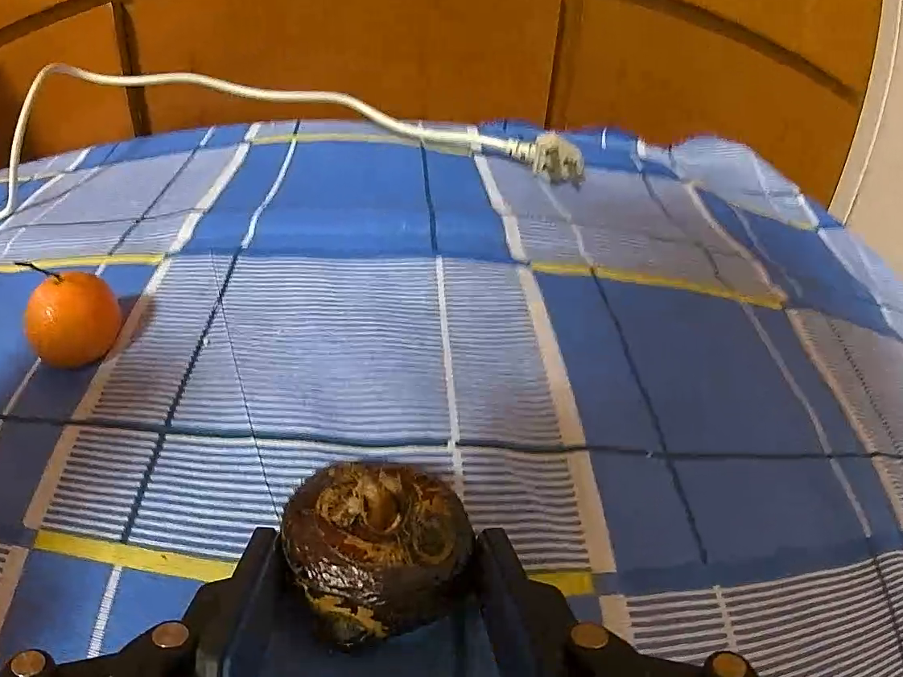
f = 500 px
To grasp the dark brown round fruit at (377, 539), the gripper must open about 42 millimetres.
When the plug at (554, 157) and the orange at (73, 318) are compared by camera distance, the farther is the plug.
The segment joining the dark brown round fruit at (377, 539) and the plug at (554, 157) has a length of 295 millimetres.
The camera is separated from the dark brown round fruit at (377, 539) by 102 millimetres.
